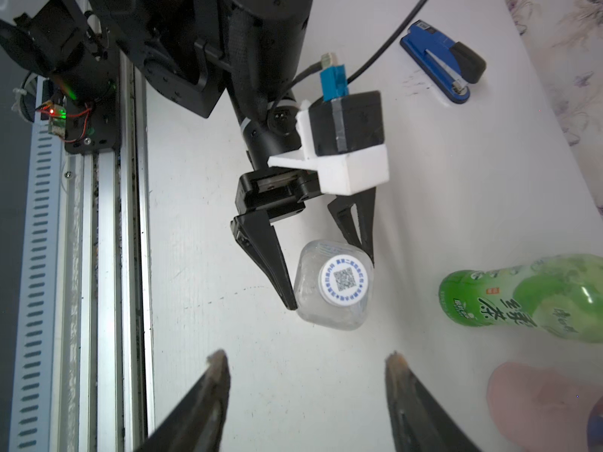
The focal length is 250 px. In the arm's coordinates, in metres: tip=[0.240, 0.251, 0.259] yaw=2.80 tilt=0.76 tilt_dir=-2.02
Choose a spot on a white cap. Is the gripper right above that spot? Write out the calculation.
White cap: at (343, 274)
Spot straight below the gripper: (287, 323)
Offset right in the picture ~ 0.027 m
Offset up in the picture ~ 0.039 m
Picture right, in the arm's axes = (cos(yaw), sin(yaw)) = (cos(2.80), sin(2.80)) = (-0.942, 0.335)
Picture up, in the arm's axes = (-sin(yaw), cos(yaw)) = (-0.335, -0.942)
Move = offset right * picture right + offset up * picture up = 0.027 * (-0.942, 0.335) + 0.039 * (-0.335, -0.942) = (-0.038, -0.028) m
Goal = tip + move = (0.240, 0.251) + (-0.038, -0.028) = (0.202, 0.223) m
Distance to move = sqrt((-0.038)**2 + (-0.028)**2) = 0.047 m
Lined up (within 0.02 m)? 0.047 >= 0.02, so no
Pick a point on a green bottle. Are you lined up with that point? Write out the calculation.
Green bottle: at (574, 295)
Spot straight below the gripper: (287, 323)
Offset right in the picture ~ 0.218 m
Offset up in the picture ~ 0.030 m
Picture right, in the arm's axes = (cos(yaw), sin(yaw)) = (cos(2.80), sin(2.80)) = (-0.942, 0.335)
Picture up, in the arm's axes = (-sin(yaw), cos(yaw)) = (-0.335, -0.942)
Move = offset right * picture right + offset up * picture up = 0.218 * (-0.942, 0.335) + 0.030 * (-0.335, -0.942) = (-0.215, 0.045) m
Goal = tip + move = (0.240, 0.251) + (-0.215, 0.045) = (0.025, 0.296) m
Distance to move = sqrt((-0.215)**2 + 0.045**2) = 0.220 m
Lined up (within 0.02 m)? 0.220 >= 0.02, so no
